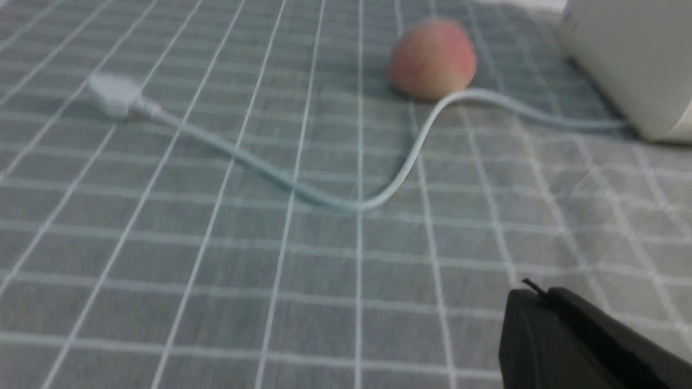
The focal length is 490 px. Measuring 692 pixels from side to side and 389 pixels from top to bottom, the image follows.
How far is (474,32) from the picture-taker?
58.7 centimetres

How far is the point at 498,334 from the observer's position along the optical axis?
278 mm

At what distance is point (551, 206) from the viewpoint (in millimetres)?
366

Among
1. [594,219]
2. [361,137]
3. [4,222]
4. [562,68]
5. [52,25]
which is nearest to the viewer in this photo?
[4,222]

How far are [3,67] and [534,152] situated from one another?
0.459m

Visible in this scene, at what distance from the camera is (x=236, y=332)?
0.261 meters

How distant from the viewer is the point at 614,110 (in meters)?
0.479

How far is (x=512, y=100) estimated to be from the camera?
458mm

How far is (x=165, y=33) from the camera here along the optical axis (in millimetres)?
497

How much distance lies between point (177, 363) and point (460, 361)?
0.147m

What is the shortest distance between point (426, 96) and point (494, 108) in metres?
0.065

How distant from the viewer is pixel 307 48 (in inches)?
20.04

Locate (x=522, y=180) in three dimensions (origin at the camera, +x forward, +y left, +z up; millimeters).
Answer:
(385, -137, 16)

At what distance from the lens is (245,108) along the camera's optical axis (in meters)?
0.416

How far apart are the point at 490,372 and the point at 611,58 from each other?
0.365 metres

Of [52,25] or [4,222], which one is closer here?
[4,222]

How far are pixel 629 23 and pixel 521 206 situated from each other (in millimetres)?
233

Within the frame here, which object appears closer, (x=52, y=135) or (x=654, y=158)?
(x=52, y=135)

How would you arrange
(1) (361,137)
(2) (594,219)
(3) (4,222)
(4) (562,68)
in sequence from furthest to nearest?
(4) (562,68)
(1) (361,137)
(2) (594,219)
(3) (4,222)

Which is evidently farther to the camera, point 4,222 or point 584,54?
point 584,54

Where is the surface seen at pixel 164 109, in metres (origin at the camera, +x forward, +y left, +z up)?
(0.401, 0.151, 0.075)

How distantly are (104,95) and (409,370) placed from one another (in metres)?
0.290

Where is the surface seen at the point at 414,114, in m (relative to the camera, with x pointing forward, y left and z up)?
(0.437, -0.059, 0.077)
